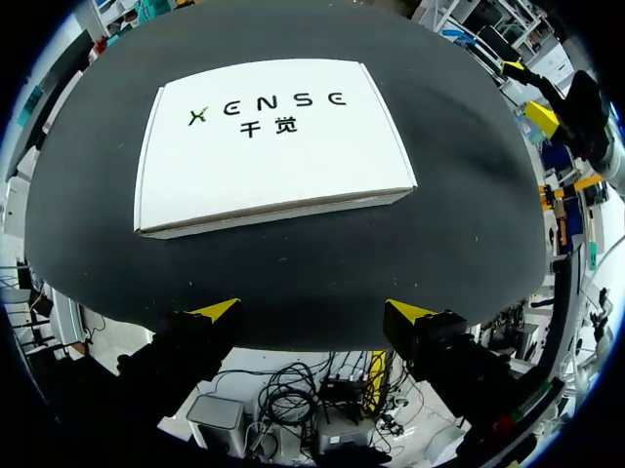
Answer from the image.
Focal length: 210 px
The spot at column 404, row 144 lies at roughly 18 cm from the camera.
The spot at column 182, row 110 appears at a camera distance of 12 cm.
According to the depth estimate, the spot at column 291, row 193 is 12 cm from the camera.
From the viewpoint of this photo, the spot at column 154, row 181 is 11 cm away.
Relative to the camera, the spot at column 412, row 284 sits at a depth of 16 cm.
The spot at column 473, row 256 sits 18 cm from the camera.
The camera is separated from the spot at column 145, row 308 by 13 cm.
